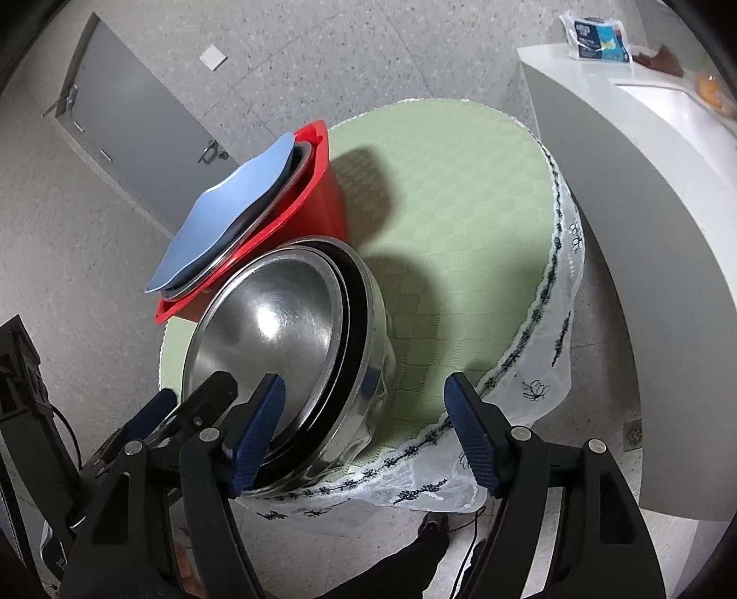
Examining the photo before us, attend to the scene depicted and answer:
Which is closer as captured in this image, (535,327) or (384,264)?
(535,327)

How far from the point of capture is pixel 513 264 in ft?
0.47

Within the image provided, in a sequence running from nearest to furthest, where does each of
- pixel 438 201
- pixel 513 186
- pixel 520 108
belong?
pixel 513 186
pixel 438 201
pixel 520 108

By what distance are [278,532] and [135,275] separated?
158.1 cm

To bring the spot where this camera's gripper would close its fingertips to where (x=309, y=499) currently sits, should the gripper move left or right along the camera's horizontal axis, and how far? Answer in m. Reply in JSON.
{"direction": "left", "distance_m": 0.033}

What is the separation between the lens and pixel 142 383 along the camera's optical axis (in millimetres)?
1235

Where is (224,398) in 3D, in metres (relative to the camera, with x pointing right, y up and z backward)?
(-0.058, -0.039, -0.104)

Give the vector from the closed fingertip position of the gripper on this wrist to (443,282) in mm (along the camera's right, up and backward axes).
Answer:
(47, 50, -35)

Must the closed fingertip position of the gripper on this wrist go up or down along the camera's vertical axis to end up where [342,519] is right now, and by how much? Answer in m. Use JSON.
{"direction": "down", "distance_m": 0.155}

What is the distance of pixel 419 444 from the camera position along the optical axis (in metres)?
0.12

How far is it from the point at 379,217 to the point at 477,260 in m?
0.10

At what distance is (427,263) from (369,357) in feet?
0.32

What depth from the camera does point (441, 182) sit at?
21.4 centimetres

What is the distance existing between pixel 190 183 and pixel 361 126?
1216mm

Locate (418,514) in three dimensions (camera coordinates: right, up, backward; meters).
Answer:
(0.193, -0.723, -0.768)

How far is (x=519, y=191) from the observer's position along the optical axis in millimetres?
168

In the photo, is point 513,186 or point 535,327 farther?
point 513,186

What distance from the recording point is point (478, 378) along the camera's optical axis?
0.12m

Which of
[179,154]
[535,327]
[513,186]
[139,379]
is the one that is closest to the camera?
[535,327]

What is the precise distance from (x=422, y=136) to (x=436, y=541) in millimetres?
1003

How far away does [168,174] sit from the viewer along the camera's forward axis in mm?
1101

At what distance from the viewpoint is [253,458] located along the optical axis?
0.07 metres

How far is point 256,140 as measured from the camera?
0.92 m

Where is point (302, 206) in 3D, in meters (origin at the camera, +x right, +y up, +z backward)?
(-0.036, 0.058, -0.157)

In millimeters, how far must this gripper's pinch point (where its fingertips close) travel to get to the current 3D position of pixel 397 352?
34

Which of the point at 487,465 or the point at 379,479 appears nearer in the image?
the point at 487,465

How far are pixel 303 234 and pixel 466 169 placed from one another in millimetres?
148
